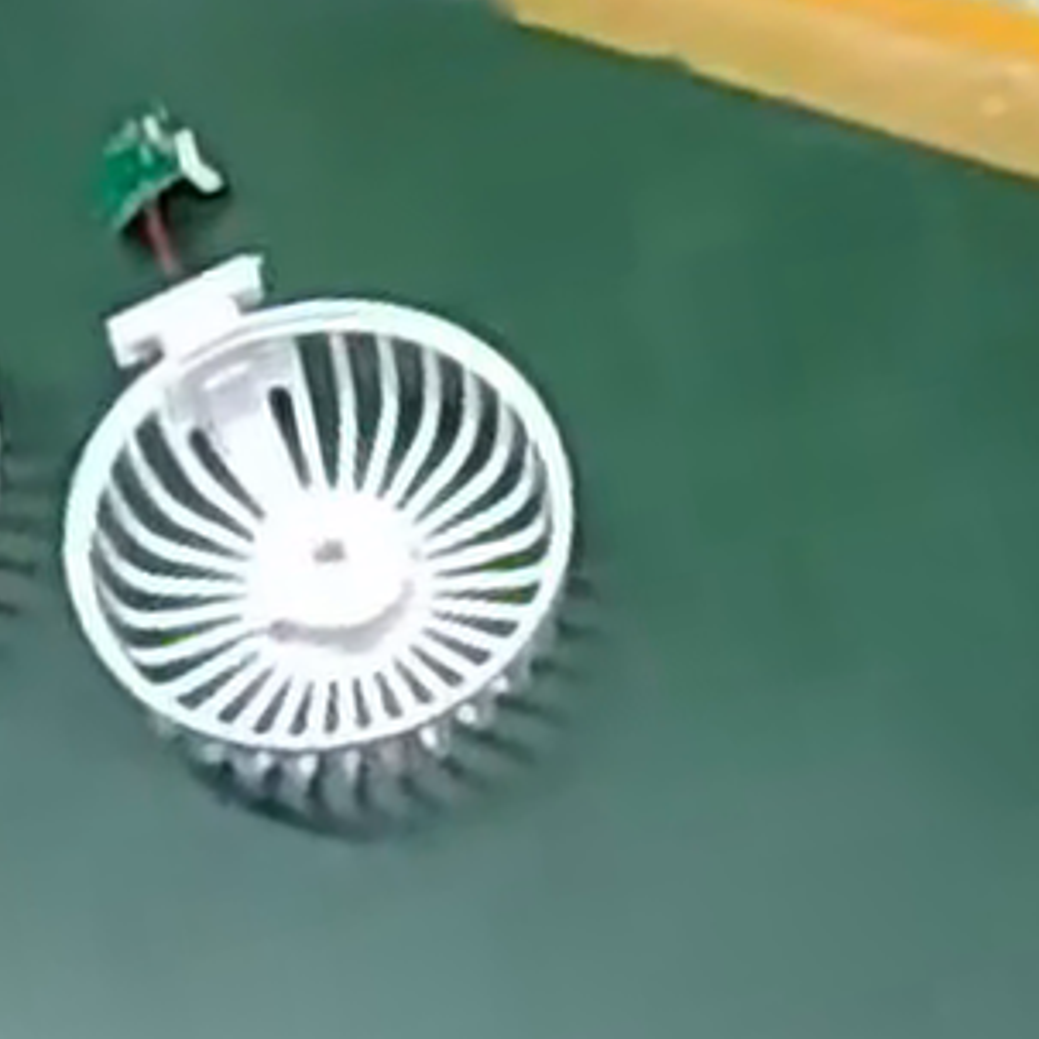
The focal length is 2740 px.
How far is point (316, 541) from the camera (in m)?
0.50
